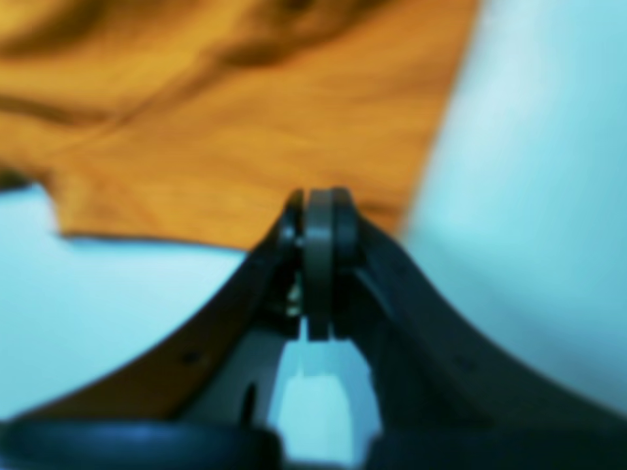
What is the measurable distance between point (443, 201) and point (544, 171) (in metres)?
0.035

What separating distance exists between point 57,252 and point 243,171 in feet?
0.313

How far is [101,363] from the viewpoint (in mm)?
157

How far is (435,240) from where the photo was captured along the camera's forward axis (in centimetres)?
12.8

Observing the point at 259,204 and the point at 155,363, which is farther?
the point at 259,204

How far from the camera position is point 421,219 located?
130 mm

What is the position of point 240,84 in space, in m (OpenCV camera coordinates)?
(-0.030, -0.063, 0.150)

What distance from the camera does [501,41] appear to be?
0.125m

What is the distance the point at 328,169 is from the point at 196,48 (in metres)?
0.080

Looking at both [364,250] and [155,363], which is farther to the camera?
[364,250]

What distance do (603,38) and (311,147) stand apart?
10.8 centimetres

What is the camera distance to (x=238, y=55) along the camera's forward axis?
0.151 metres

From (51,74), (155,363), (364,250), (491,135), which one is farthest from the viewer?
(51,74)

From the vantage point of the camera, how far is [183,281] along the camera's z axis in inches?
5.91

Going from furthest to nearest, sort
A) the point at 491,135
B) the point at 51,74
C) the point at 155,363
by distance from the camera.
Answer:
the point at 51,74 → the point at 491,135 → the point at 155,363

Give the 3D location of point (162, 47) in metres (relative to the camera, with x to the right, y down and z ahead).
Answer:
(-0.066, -0.083, 0.160)

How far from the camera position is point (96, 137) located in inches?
6.50

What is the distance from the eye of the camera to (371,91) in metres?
0.137

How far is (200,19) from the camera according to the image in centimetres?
15.6

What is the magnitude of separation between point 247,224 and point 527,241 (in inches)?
4.08

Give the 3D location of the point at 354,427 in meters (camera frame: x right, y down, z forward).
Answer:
(0.015, 0.070, 0.129)

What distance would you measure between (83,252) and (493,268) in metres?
0.170
